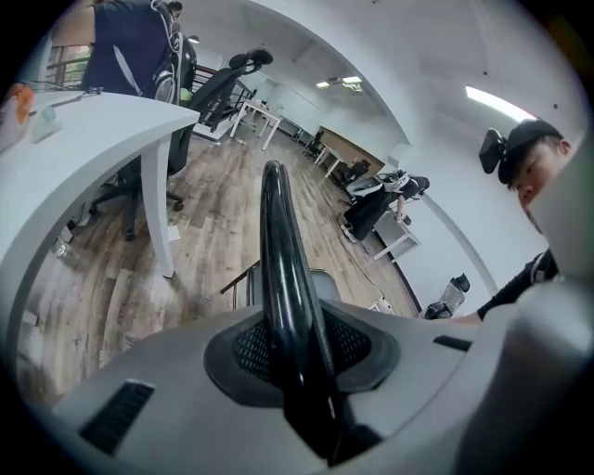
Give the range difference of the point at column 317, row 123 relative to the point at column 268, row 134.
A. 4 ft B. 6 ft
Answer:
A
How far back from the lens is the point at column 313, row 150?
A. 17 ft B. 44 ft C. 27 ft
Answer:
A
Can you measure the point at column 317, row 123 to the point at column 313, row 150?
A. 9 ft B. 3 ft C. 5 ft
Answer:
C
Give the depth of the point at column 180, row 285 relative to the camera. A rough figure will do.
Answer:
2 ft.
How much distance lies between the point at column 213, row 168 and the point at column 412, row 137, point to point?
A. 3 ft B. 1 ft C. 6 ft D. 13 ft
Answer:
D
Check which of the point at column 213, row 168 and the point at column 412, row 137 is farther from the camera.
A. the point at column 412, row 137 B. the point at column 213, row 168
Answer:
A
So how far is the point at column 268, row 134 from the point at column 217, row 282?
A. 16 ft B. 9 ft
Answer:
A
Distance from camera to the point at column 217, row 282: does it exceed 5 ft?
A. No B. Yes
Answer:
A
